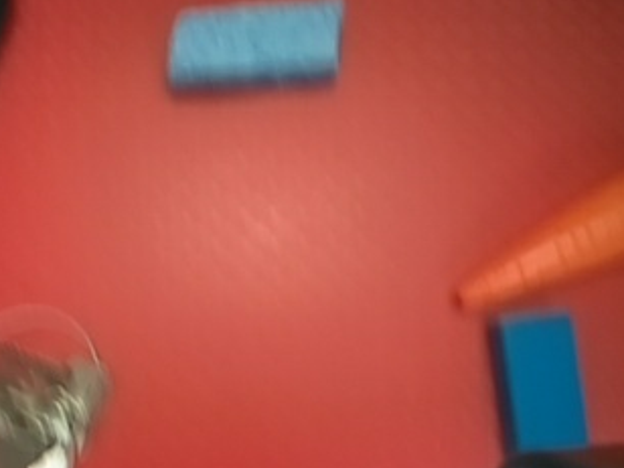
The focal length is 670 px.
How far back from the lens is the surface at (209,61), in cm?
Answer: I'd estimate 25.7 centimetres.
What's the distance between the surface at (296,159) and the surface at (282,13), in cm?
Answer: Somewhere around 5.6 centimetres.
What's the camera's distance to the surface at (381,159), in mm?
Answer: The camera is 282 millimetres from the surface at (381,159).
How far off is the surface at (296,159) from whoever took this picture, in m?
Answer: The surface at (296,159) sits about 0.278 metres away.
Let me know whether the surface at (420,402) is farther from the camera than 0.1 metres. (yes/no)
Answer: Yes.
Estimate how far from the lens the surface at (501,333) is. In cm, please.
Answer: Roughly 26.7 centimetres.
